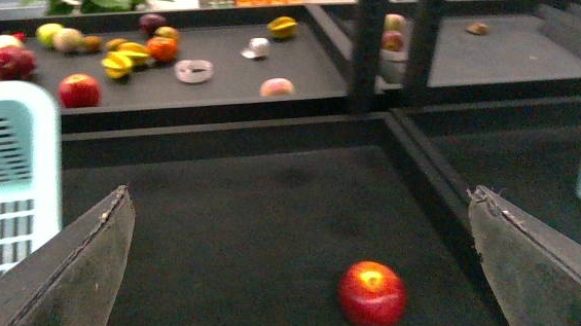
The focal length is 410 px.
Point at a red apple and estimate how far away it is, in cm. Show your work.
Location: (372, 296)
Opposite edges: (338, 296), (405, 296)
Size in pixels = 405 - 338 = 67 px
True size: about 8.1 cm
Distance from the camera = focal length * true size / size in pixels = 410 * 8.1 / 67 = 49.6 cm
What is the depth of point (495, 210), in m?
0.09
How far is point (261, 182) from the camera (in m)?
0.76
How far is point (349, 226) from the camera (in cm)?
66.2
